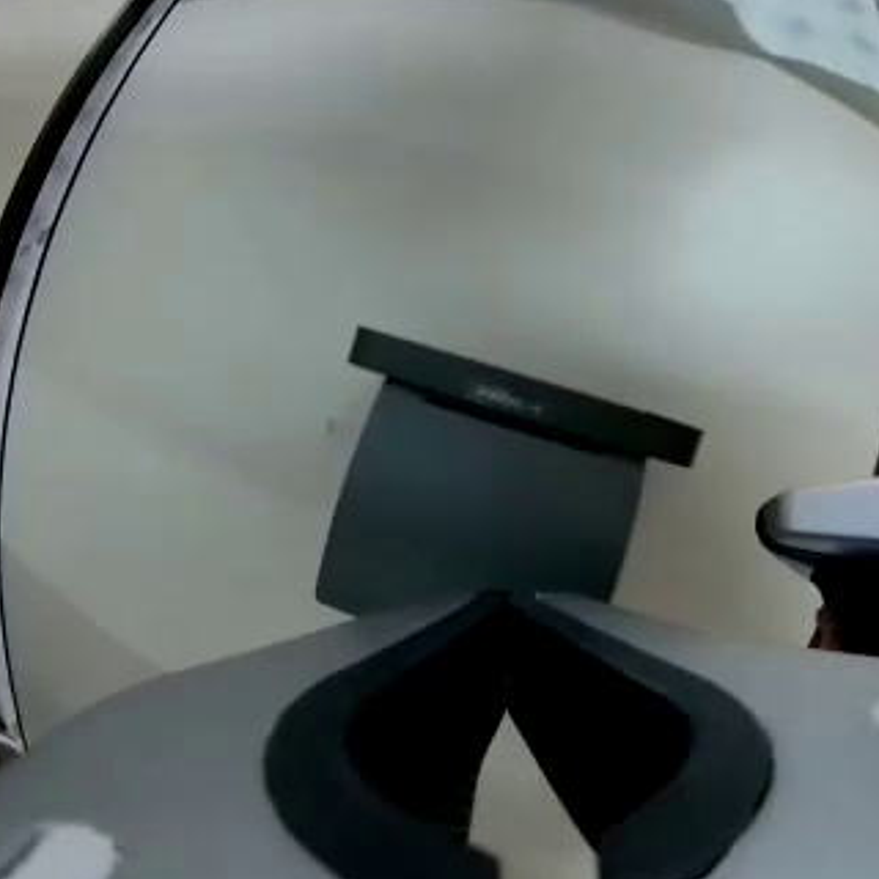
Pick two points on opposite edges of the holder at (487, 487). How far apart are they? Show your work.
True size ≈ 12.7 cm
Edges: (350, 468), (623, 550)
Apparent size = sqrt((623 - 350)^2 + (550 - 468)^2) = 285 px
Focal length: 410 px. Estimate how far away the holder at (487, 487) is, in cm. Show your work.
Depth = focal length * true size / apparent size = 410 * 12.7 / 285 = 18.3 cm
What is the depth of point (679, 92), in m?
0.29
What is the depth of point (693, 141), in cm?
28.8
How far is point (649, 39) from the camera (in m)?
0.29
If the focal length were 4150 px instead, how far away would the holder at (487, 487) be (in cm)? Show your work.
Depth = focal length * true size / apparent size = 4150 * 12.7 / 285 = 184.9 cm
